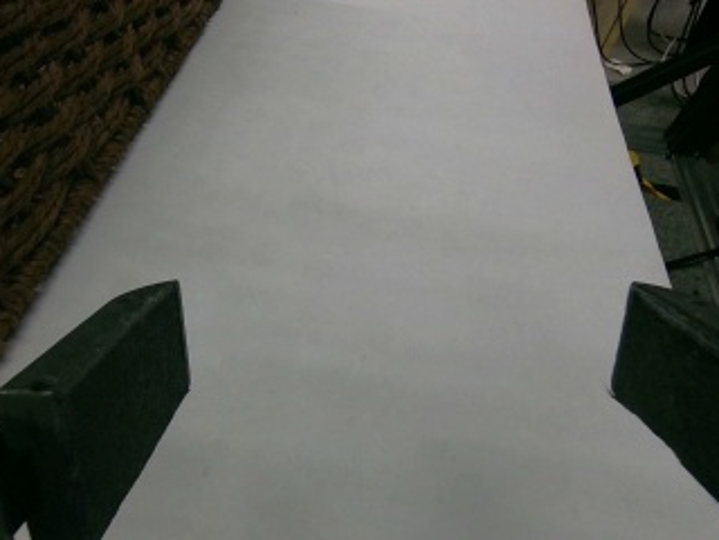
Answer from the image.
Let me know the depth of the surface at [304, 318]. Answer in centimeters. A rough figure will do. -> It's about 16 centimeters away.
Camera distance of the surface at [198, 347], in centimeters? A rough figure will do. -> Roughly 15 centimeters from the viewpoint.
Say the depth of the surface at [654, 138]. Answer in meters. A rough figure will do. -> It's 1.35 meters away.
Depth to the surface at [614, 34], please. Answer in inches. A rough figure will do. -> Close to 54 inches.
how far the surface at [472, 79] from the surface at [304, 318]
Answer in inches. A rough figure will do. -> It comes to 7 inches.
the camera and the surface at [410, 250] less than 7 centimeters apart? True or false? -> False
